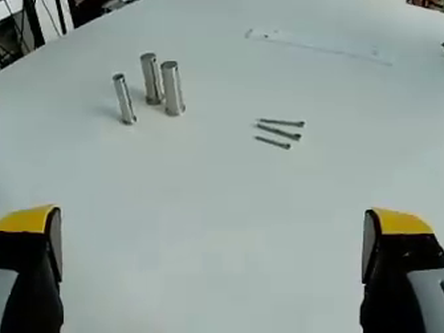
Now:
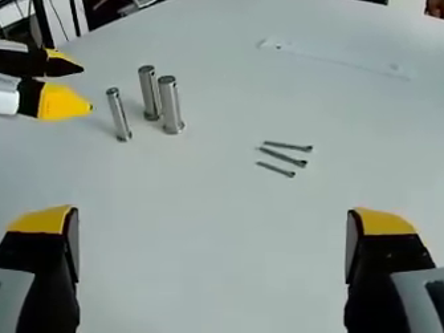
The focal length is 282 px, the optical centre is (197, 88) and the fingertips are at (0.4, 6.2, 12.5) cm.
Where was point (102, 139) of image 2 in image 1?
[107, 124]
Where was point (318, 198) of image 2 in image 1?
[313, 170]
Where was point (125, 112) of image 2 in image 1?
[130, 96]
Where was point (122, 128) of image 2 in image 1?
[127, 112]
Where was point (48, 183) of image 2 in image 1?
[57, 170]
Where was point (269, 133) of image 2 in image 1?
[263, 112]
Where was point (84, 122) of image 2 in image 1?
[87, 108]
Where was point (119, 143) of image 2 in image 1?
[124, 127]
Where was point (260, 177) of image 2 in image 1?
[257, 152]
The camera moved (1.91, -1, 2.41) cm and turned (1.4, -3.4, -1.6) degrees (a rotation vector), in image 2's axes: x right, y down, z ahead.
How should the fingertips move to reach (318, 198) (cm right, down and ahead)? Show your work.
In image 1: (313, 170)
Lens distortion: too large to triangulate
Estimated depth ≈ 21.8 cm
Right of the camera ≈ 10.7 cm
Down from the camera ≈ 9.6 cm
From the fingertips = (right, down, depth) − fingertips = (10.7, 9.6, 21.8) − (0.4, 6.2, 12.5) = (10.3, 3.4, 9.3) cm
Between the fingers? no
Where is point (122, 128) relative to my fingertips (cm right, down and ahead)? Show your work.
In image 1: (127, 112)
Lens distortion: small
Without the rotation = (127, 112) rotated by (-1.4, 3.4, 1.6) degrees = (144, 117)
Disparity in x = 144 − 122 = 22 px
Pixels from centre = 144 − 197 = -53 px
Depth = (focal length × move right − pixels from centre × move ahead) / disparity = (282 × 1.91 − (-53) × 2.41) / 22 = (538.62 − (-127.73)) / 22 = 666.35 / 22 = 30.3 cm
Right of the camera ≈ -8.3 cm
Down from the camera ≈ 4.4 cm
From the fingertips = (right, down, depth) − fingertips = (-8.3, 4.4, 30.3) − (0.4, 6.2, 12.5) = (-8.7, -1.8, 17.8) cm
Between the fingers? no
